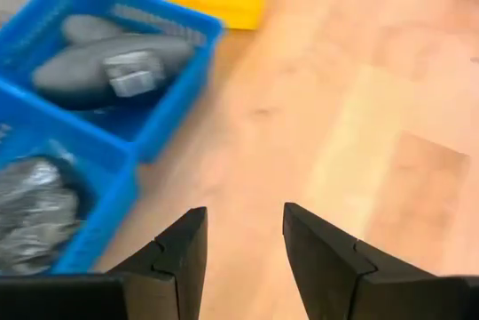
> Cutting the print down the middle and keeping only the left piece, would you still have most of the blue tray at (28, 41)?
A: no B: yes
B
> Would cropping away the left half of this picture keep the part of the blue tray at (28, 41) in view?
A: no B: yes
A
